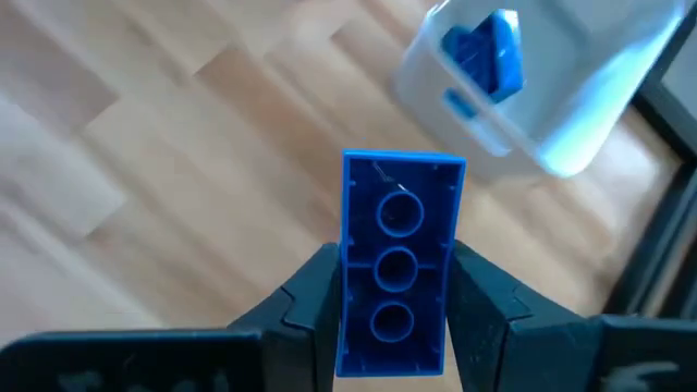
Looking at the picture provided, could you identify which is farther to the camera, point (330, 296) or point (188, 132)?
point (188, 132)

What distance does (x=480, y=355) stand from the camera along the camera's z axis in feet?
0.223

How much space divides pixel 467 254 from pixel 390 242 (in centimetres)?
2.1

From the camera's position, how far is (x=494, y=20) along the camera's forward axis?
0.275 meters

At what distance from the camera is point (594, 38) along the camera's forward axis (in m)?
0.324

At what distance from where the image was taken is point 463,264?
0.086 meters

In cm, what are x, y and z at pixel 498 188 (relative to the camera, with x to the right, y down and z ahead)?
(12.3, -0.7, 30.3)

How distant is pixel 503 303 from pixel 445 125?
0.681 feet

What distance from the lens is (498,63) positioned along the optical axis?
0.273m

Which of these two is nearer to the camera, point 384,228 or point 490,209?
point 384,228

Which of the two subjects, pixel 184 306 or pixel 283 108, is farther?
pixel 283 108

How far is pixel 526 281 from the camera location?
29.9cm

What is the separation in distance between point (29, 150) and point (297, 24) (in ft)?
0.638

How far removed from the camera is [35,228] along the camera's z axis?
0.684 feet

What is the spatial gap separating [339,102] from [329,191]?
0.069m

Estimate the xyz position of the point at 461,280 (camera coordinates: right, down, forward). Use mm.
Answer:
(23, 18, 78)

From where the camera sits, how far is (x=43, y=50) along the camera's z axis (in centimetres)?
22.1

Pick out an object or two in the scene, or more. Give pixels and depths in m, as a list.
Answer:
- blue block [398, 256]: 0.100 m
